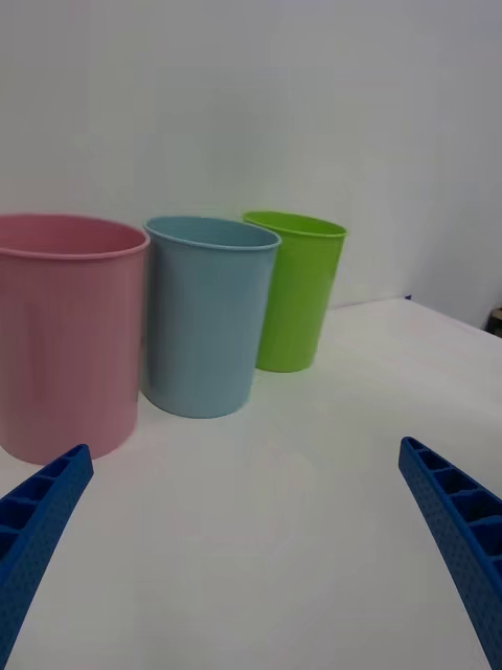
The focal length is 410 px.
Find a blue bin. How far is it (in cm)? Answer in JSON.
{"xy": [206, 300], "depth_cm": 46.0}
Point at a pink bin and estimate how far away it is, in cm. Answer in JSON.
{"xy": [72, 310], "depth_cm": 35.5}
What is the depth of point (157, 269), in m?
0.462
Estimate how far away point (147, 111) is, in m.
0.522
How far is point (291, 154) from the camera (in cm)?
66.7
